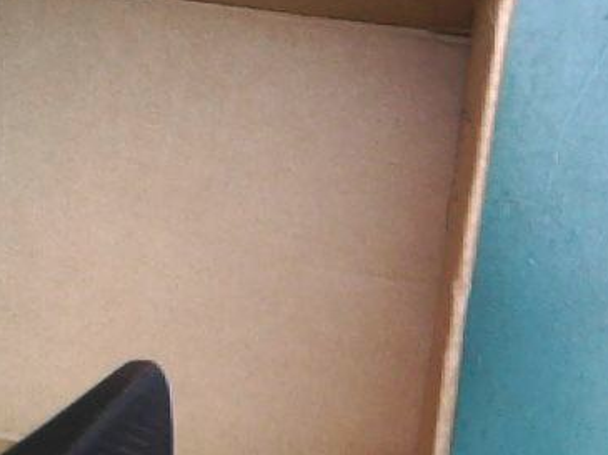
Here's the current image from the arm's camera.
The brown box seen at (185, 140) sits 20.8 centimetres from the gripper's fingertips.
